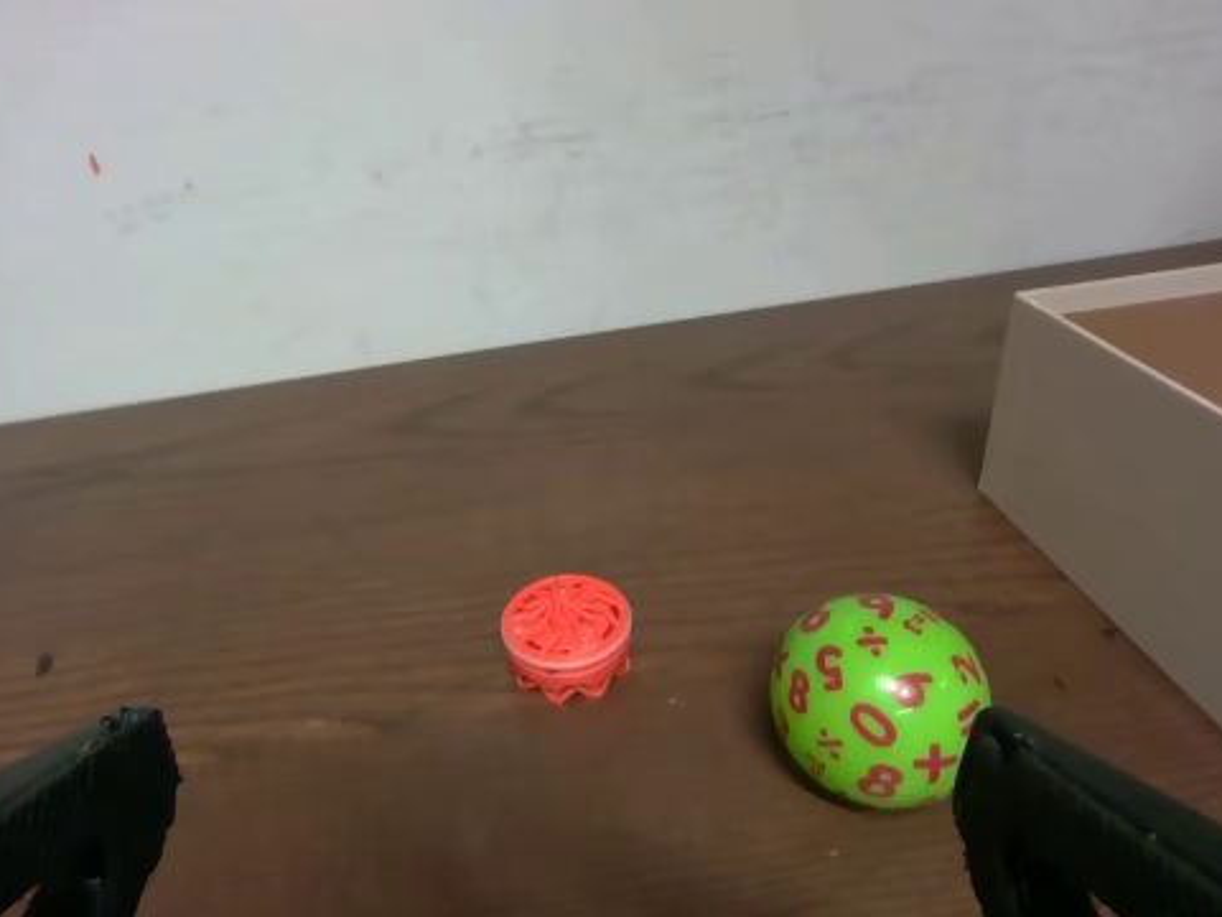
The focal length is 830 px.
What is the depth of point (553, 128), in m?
0.537
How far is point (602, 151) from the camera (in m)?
0.548
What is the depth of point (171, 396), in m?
0.597
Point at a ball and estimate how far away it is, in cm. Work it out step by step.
Pixel: (882, 691)
Edge pixels: (832, 793), (917, 602)
Size in pixels = sqrt((917 - 832)^2 + (793 - 602)^2) = 209 px
Real size ≈ 6.3 cm
Depth = focal length * real size / size in pixels = 830 * 6.3 / 209 = 25.0 cm
